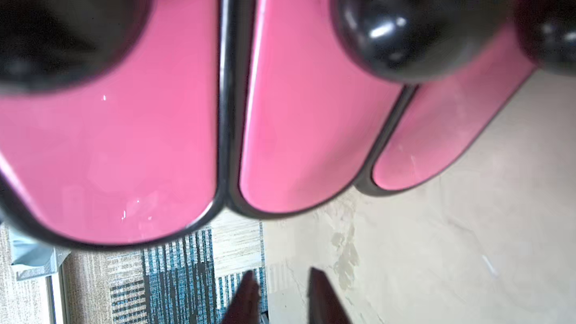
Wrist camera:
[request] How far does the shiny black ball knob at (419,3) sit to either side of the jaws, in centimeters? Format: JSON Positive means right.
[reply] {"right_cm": 2.2}
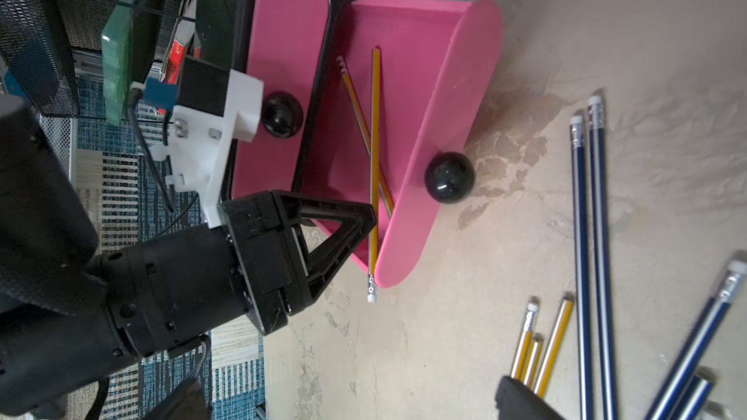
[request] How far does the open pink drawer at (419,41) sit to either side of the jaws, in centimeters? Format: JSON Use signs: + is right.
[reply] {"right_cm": 4.9}
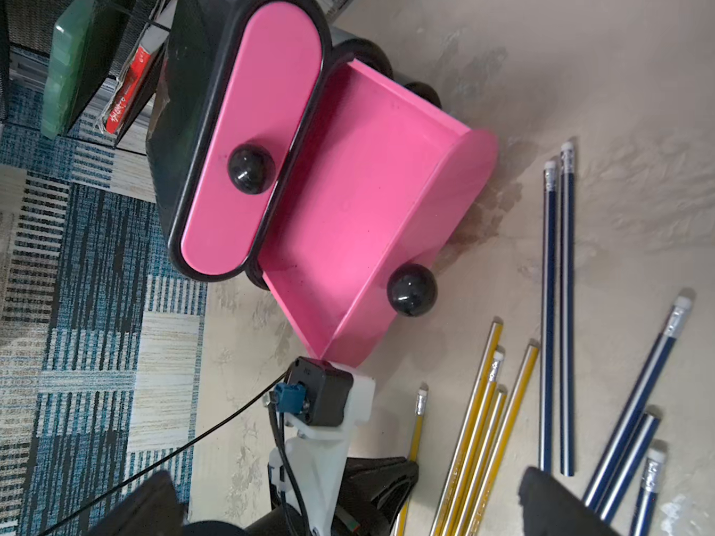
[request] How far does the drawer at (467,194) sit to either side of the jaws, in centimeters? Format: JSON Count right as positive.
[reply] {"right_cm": 7.1}
